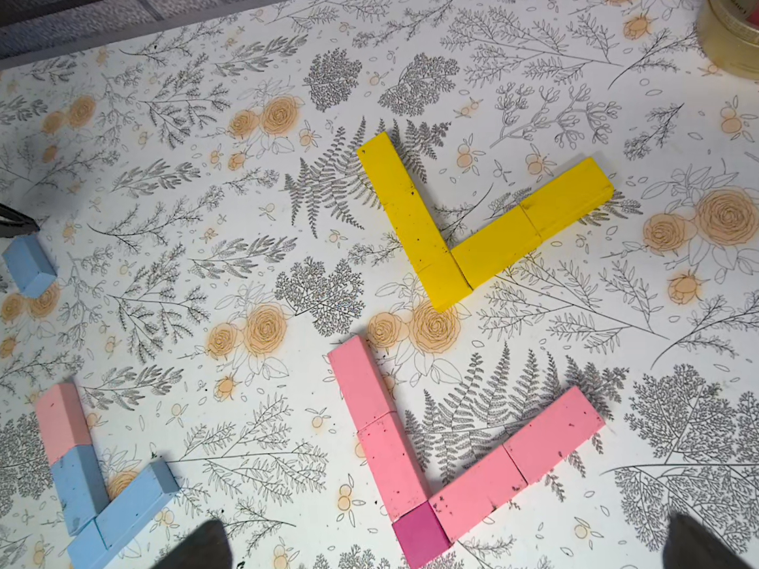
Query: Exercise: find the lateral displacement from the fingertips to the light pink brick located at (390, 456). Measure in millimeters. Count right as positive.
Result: -38
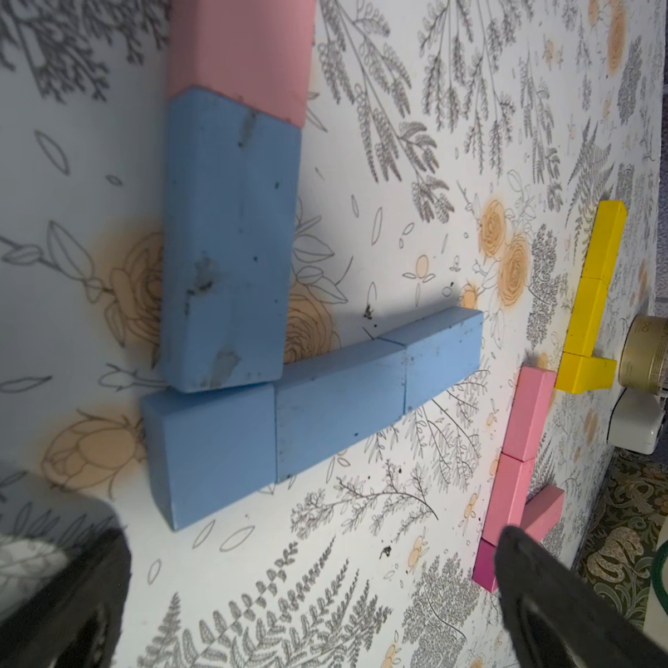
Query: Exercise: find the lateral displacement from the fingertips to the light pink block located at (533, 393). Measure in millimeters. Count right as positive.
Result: 153
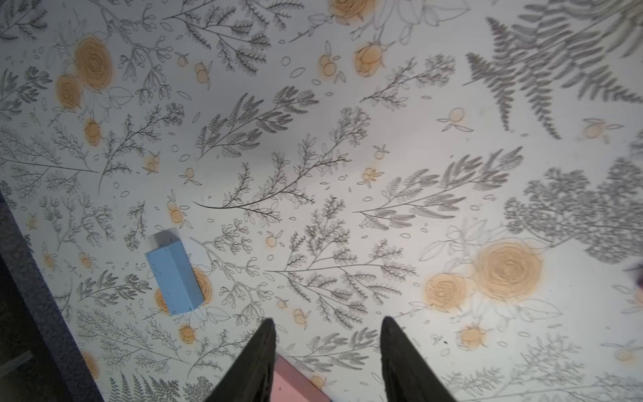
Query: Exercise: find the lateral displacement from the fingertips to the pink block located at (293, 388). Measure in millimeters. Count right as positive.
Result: -27
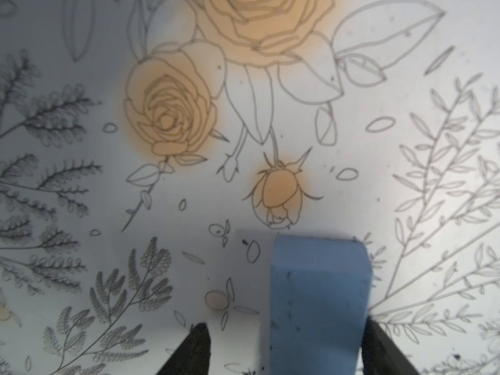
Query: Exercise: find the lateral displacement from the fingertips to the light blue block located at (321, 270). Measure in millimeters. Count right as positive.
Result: 10
